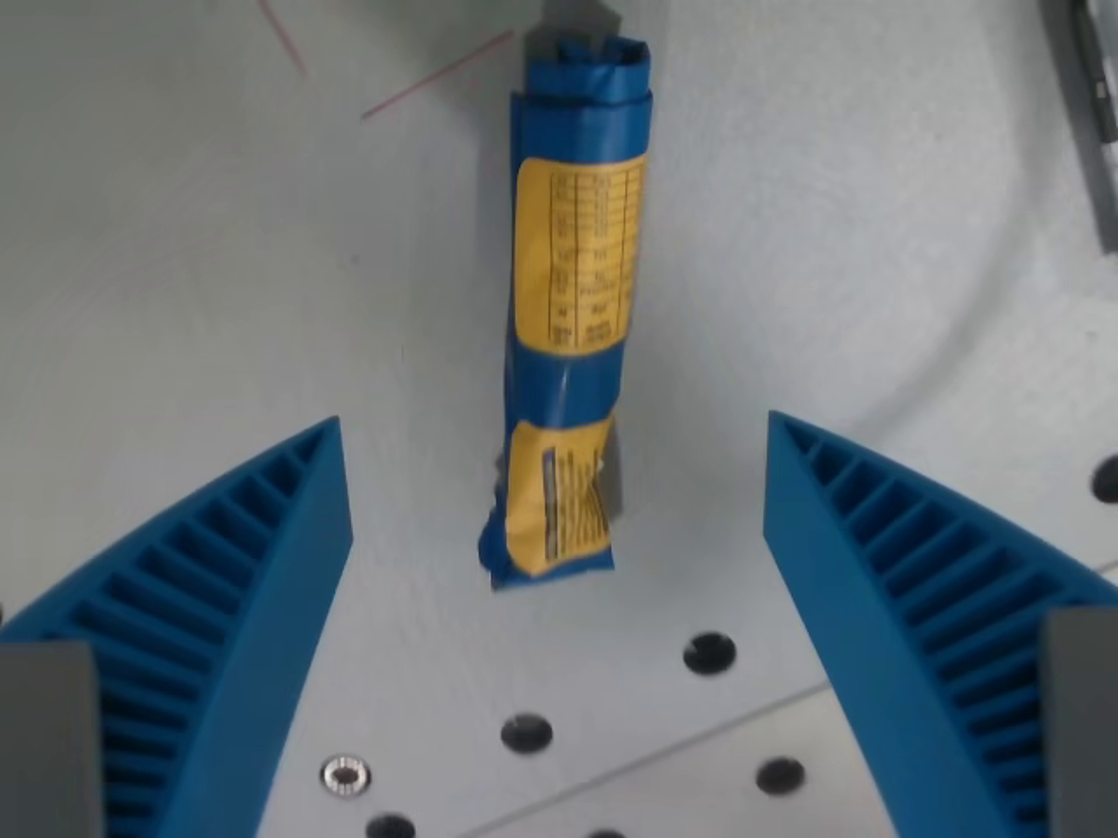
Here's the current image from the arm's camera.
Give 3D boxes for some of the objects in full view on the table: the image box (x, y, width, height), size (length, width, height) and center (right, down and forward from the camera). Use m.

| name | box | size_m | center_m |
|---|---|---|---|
| blue rolled snack wrapper | [479, 37, 173, 551] | [0.149, 0.036, 0.036] | [0.002, -0.024, 0.289] |

